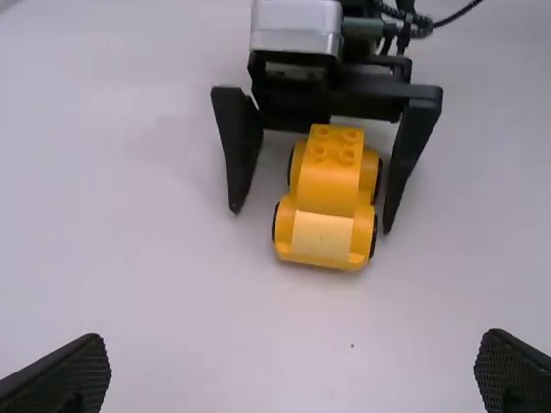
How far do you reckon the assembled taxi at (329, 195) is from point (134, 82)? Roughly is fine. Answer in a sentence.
The segment joining the assembled taxi at (329, 195) and point (134, 82) has a length of 245 millimetres.
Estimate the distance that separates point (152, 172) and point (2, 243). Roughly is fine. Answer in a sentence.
The actual distance between point (152, 172) and point (2, 243) is close to 104 millimetres.
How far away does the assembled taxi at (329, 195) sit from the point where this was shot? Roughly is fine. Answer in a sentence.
The picture puts the assembled taxi at (329, 195) at a depth of 205 millimetres.
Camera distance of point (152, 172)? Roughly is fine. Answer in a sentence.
Judging by eye, point (152, 172) is 287 millimetres from the camera.
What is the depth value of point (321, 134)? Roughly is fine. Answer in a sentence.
The range from the camera to point (321, 134) is 220 millimetres.
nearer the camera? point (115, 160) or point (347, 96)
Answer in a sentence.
In the depth comparison of point (115, 160) and point (347, 96), the closer one is point (347, 96).
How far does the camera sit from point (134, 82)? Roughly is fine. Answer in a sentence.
From the viewpoint of this photo, point (134, 82) is 359 millimetres away.
